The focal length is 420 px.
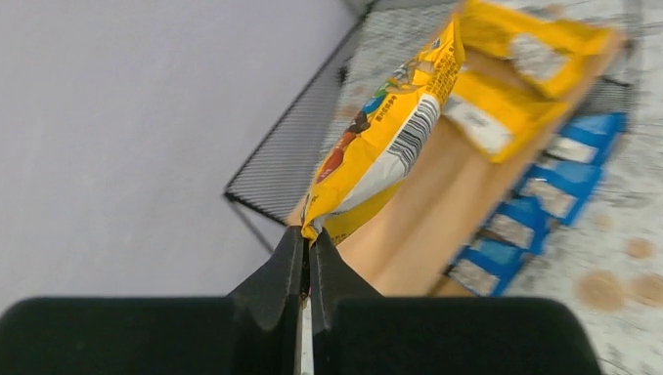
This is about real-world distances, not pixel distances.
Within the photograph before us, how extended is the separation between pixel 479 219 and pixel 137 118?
0.36 meters

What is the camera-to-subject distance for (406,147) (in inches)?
5.90

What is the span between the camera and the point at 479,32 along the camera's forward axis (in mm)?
351

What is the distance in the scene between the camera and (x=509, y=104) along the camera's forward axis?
315 millimetres

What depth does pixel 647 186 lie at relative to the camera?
42.0cm

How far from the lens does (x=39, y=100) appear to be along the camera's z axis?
14.50 inches

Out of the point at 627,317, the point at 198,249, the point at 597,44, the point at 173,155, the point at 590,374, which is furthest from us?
the point at 198,249

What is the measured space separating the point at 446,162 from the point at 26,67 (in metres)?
0.37

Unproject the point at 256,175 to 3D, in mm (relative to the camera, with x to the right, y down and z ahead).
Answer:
(-67, -11, 372)

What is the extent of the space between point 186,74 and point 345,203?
412mm

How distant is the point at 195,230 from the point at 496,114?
38.4cm

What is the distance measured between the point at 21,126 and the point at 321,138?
0.40m

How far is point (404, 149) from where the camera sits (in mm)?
149

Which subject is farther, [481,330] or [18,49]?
[18,49]

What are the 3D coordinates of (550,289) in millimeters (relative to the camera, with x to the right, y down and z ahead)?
(219, 102, 430)

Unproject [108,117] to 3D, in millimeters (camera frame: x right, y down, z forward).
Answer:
(-231, -72, 421)

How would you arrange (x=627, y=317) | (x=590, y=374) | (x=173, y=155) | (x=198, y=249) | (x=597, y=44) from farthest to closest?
(x=198, y=249), (x=173, y=155), (x=627, y=317), (x=597, y=44), (x=590, y=374)

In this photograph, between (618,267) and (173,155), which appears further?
(173,155)

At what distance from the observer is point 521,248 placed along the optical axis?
425mm

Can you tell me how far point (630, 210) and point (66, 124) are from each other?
0.56 metres

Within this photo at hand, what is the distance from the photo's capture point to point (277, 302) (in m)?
0.08

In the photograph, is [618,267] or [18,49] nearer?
[18,49]

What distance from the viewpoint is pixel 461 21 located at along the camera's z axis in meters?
0.36
